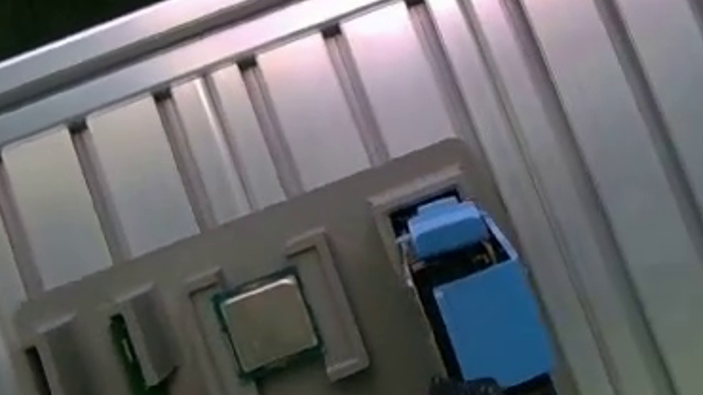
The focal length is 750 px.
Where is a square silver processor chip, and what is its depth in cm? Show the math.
Position in the image: (266, 318)
Edge pixels: (230, 338), (309, 310)
Apparent size = √((309 - 230)² + (338 - 310)²) = 84 px
Physical size ≈ 3.3 cm
Distance from the camera = focal length × physical size / apparent size = 750 × 3.3 / 84 = 29.5 cm
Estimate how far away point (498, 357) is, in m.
0.167
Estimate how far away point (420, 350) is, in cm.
31.2
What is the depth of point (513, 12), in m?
0.340
